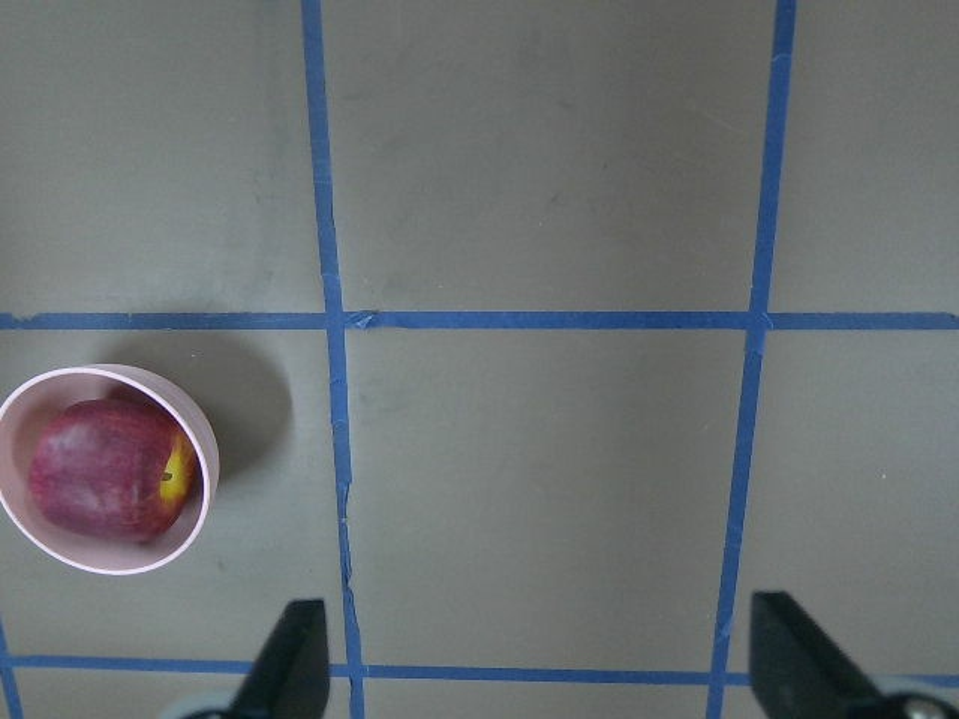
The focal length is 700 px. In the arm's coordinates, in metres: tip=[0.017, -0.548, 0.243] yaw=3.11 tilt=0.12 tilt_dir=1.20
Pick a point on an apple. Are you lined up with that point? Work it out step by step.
Apple: pixel (114, 471)
Going straight down, the gripper lands at: (523, 372)
Gap right in the image ≈ -0.209 m
Gap up in the image ≈ -0.035 m
Image right, in the arm's axes = (cos(yaw), sin(yaw)) = (cos(3.11), sin(3.11)) = (-1.000, 0.032)
Image up, in the arm's axes = (-sin(yaw), cos(yaw)) = (-0.032, -1.000)
Move = gap right × image right + gap up × image up = -0.209 × (-1.000, 0.032) + (-0.035) × (-0.032, -1.000) = (0.210, 0.028) m
Goal = tip + move = (0.017, -0.548) + (0.210, 0.028) = (0.227, -0.520) m
Distance to move = √(0.210² + 0.028²) = 0.212 m
Lined up (within 0.02 m)? 0.212 ≥ 0.02, so no
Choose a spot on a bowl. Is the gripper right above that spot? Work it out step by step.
Bowl: pixel (45, 396)
Going straight down, the gripper lands at: (523, 372)
Gap right in the image ≈ -0.262 m
Gap up in the image ≈ -0.003 m
Image right, in the arm's axes = (cos(yaw), sin(yaw)) = (cos(3.11), sin(3.11)) = (-1.000, 0.032)
Image up, in the arm's axes = (-sin(yaw), cos(yaw)) = (-0.032, -1.000)
Move = gap right × image right + gap up × image up = -0.262 × (-1.000, 0.032) + (-0.003) × (-0.032, -1.000) = (0.262, -0.005) m
Goal = tip + move = (0.017, -0.548) + (0.262, -0.005) = (0.279, -0.553) m
Distance to move = √(0.262² + (-0.005)²) = 0.262 m
Lined up (within 0.02 m)? 0.262 ≥ 0.02, so no
